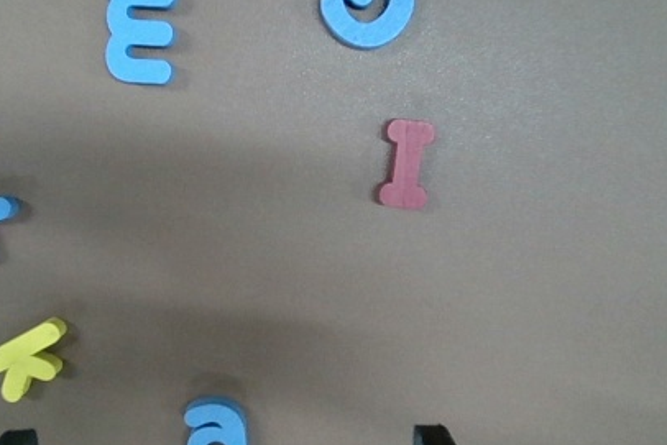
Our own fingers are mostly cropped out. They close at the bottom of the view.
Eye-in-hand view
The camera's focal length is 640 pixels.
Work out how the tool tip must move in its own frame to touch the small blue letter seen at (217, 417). left 0.3 inches, then down 1.2 inches, then forward 3.1 inches
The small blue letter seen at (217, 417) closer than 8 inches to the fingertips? yes
